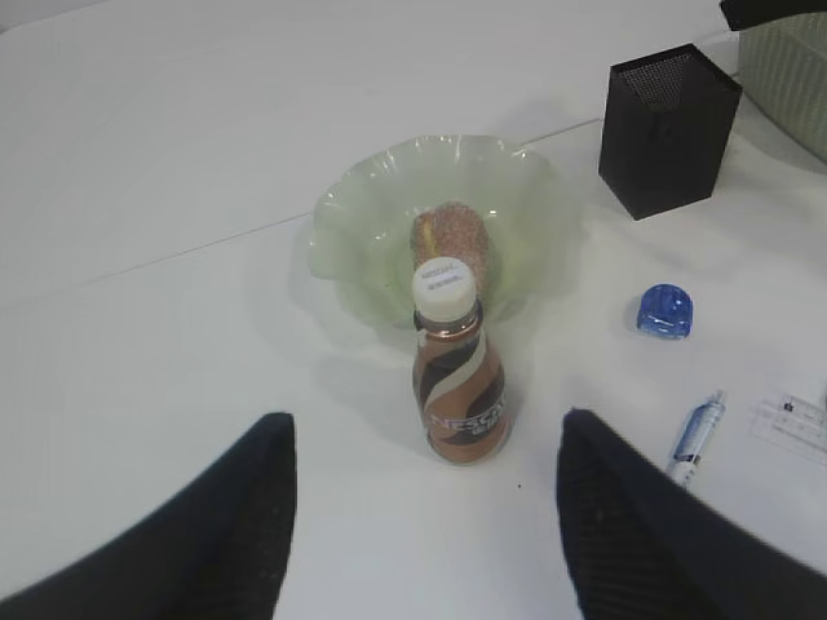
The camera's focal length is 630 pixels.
[request] How far to go forward till I'm level with the pen holder @ (x=653, y=160), in centimeters? Leave out the unit.
[reply] 40
[request] How far must the end effector move forward until its tips are level with the bottle @ (x=458, y=367), in centimeters? Leave out the unit.
[reply] 21
[request] So is the pen holder @ (x=653, y=160) left of the fingers, or right of them?
[reply] right
[request] Looking at the image, does the bottle @ (x=458, y=367) sit to the right of the end effector? Answer yes or no.
[reply] yes
